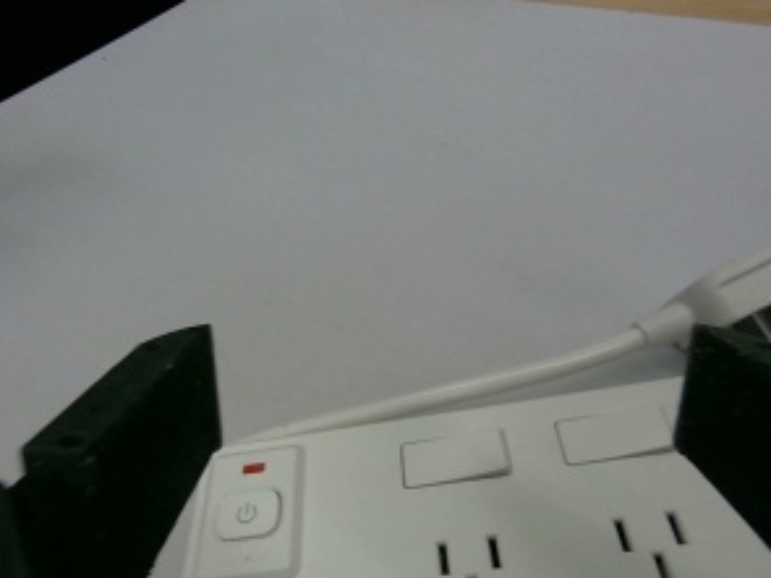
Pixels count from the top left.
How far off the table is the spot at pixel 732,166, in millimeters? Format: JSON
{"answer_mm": 0}
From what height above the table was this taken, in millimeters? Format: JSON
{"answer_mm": 170}
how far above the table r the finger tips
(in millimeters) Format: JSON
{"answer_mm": 81}
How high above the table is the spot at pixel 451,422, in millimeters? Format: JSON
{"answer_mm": 25}
